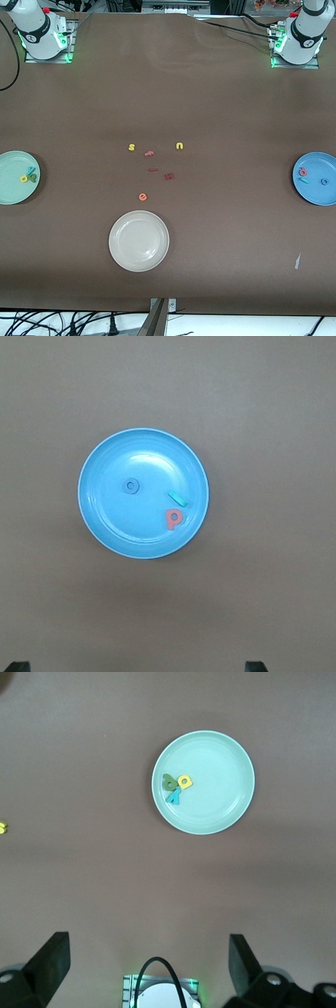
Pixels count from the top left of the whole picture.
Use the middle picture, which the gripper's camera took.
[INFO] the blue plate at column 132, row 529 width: 19.8cm.
